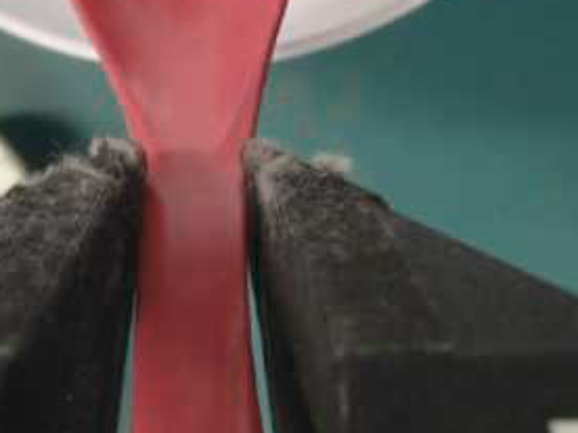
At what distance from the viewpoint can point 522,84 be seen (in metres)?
0.276

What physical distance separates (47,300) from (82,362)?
0.049 feet

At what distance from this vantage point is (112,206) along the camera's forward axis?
125mm

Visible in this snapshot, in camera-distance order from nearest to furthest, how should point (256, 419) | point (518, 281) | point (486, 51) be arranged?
1. point (518, 281)
2. point (256, 419)
3. point (486, 51)

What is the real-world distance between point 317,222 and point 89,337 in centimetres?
2.2

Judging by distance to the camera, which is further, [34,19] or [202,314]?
[34,19]

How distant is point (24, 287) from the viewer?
0.099m

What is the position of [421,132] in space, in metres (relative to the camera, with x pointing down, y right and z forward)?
(-0.017, 0.027, 0.279)

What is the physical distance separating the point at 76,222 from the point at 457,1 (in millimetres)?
174

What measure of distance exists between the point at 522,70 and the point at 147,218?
15.2cm

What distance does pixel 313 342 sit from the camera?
0.319 ft

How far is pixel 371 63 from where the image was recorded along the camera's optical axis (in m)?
0.280

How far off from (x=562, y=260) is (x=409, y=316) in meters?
0.191

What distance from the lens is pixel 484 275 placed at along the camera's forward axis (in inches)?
4.00

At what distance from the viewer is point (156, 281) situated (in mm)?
134

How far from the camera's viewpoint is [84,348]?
110 mm

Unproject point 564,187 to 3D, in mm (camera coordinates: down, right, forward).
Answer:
(-6, 55, 276)

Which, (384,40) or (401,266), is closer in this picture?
(401,266)

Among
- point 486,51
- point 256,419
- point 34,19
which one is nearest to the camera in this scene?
point 256,419

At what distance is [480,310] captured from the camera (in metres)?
0.093

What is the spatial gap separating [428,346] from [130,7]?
8.9 centimetres

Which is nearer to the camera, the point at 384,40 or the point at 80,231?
the point at 80,231

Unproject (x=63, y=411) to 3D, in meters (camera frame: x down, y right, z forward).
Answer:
(0.015, -0.017, 0.103)
